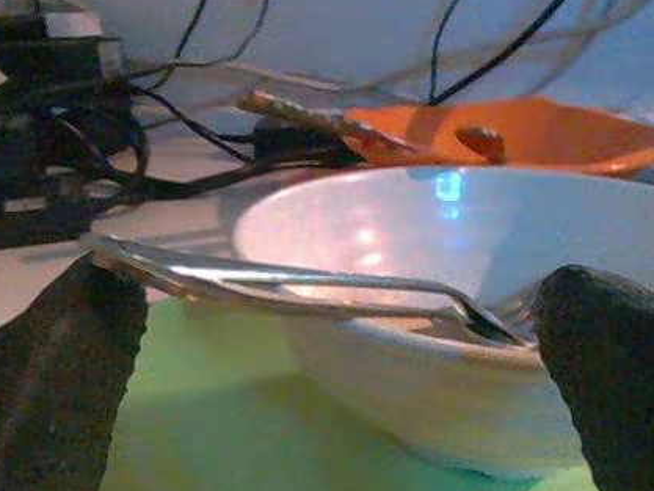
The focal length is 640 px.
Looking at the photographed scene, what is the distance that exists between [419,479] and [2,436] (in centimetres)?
14.1

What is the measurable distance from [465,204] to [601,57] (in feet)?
1.173

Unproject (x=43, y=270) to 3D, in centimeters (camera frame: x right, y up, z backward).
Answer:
(-16.6, -1.5, -36.0)

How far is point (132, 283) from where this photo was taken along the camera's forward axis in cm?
9.4

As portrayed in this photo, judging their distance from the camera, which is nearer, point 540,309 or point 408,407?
point 540,309

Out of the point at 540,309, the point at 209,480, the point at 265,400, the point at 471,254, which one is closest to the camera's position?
the point at 540,309

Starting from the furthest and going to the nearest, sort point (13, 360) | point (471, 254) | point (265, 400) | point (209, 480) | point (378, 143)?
point (378, 143)
point (471, 254)
point (265, 400)
point (209, 480)
point (13, 360)

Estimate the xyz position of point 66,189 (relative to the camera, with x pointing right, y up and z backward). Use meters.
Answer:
(-0.172, 0.037, -0.407)

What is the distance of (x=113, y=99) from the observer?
0.571m

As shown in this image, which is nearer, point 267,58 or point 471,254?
point 471,254

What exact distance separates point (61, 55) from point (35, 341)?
1.749ft

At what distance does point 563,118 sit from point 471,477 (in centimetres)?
32.7

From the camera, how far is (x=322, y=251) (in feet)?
0.744

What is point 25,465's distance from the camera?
0.205ft

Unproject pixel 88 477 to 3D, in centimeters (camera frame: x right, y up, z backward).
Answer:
(-2.9, -2.9, -7.6)

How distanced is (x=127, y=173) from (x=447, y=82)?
281mm

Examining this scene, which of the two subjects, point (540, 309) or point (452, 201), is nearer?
point (540, 309)

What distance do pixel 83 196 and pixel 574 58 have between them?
1.338 feet

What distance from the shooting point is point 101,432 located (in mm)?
81

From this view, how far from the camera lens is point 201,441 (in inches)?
7.62

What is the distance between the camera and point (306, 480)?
0.180m

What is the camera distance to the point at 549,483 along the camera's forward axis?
18.1 centimetres

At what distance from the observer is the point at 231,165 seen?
551mm
